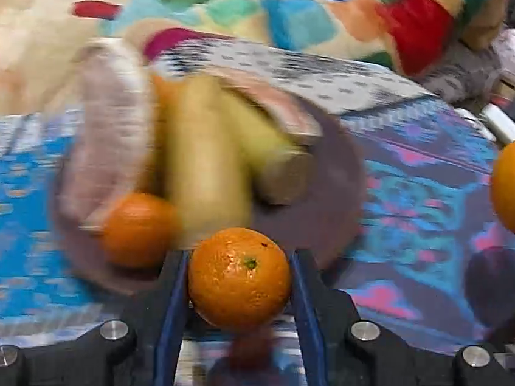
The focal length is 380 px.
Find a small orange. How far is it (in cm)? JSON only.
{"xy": [238, 268], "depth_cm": 10.3}
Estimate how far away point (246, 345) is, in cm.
14.5
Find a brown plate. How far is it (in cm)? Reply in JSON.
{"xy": [319, 222], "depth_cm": 19.7}
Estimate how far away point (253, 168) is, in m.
0.203
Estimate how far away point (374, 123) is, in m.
0.286
